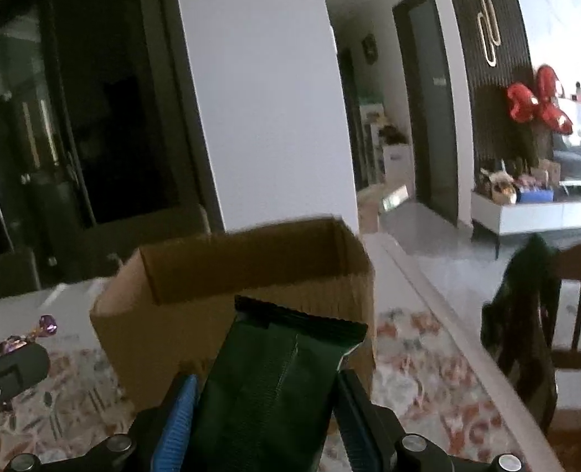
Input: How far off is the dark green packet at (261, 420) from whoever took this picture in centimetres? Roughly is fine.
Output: roughly 10 cm
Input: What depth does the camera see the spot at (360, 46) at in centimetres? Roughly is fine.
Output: roughly 394 cm
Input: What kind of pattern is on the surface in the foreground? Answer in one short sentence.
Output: The surface is pale with a reddish, floral-looking pattern.
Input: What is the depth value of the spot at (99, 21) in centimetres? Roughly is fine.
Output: roughly 127 cm
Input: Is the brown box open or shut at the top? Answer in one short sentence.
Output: The brown box is open at the top.
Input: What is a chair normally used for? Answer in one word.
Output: Sitting
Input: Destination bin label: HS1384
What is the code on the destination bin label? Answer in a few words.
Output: HS1384
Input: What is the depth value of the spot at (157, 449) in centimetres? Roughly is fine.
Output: roughly 7 cm
